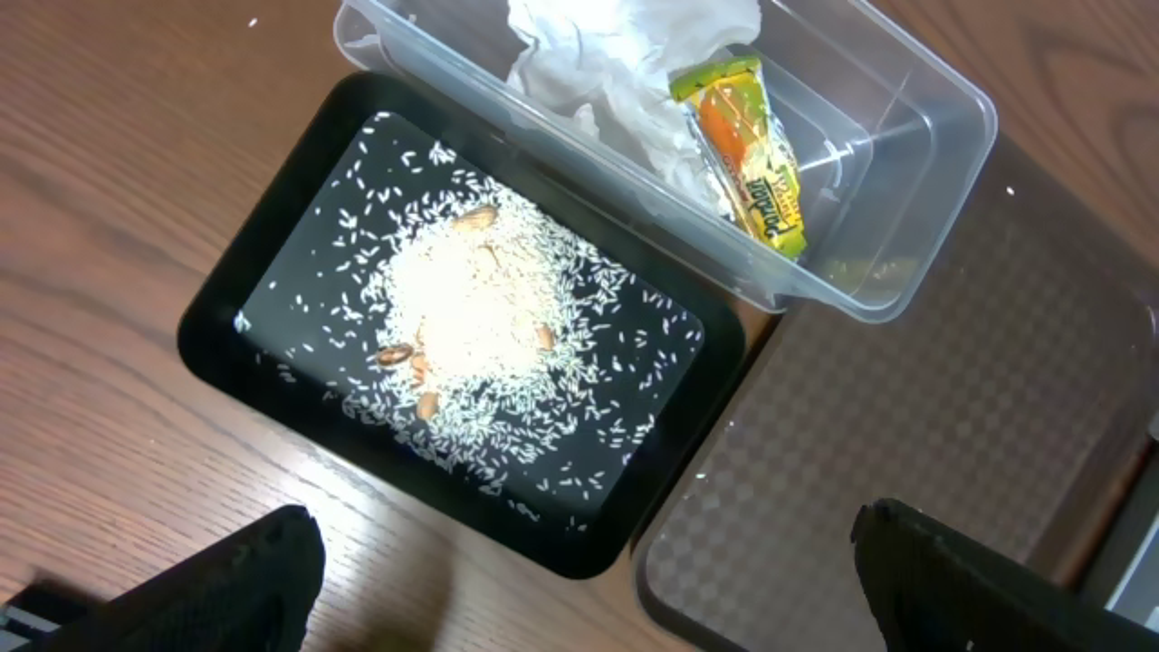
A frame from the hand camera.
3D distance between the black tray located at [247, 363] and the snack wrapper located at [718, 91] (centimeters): 30.9
